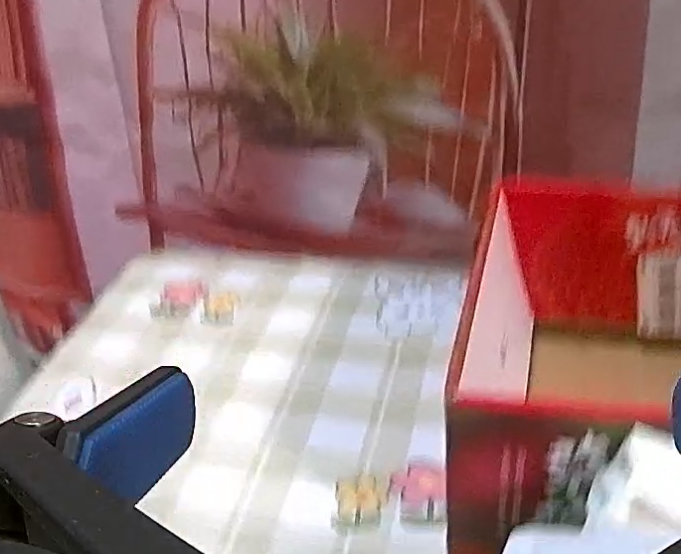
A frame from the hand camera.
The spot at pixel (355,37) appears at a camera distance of 67.0 cm.
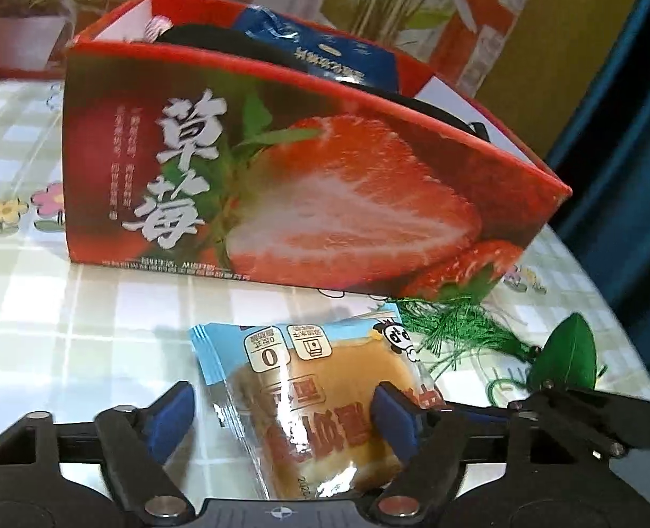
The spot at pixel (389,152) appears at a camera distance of 18.8 cm.
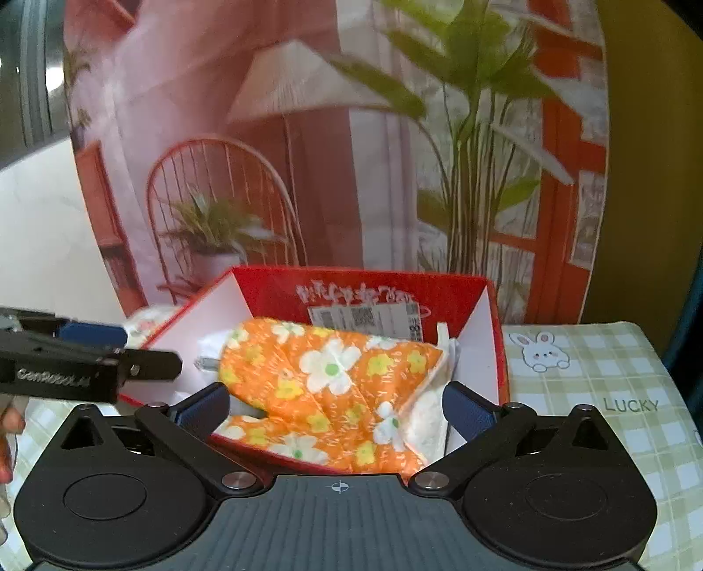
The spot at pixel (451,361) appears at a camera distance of 29.0 cm.
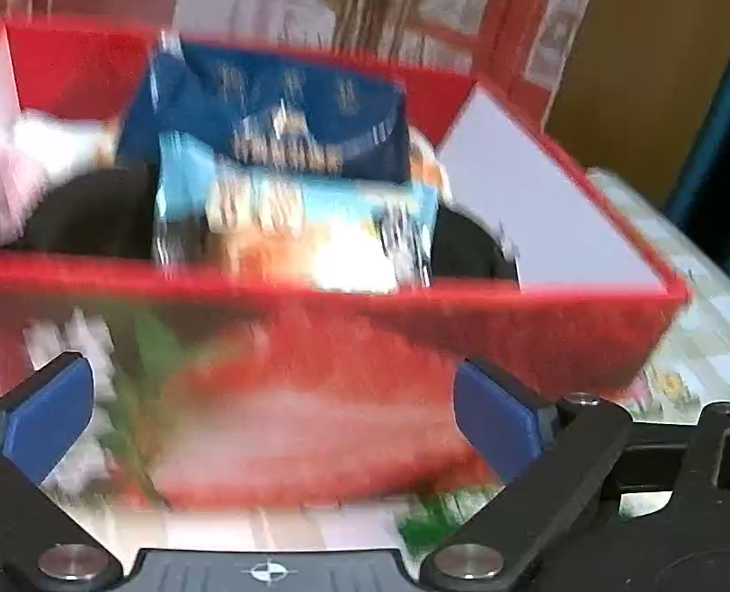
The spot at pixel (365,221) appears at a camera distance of 26.9 cm.
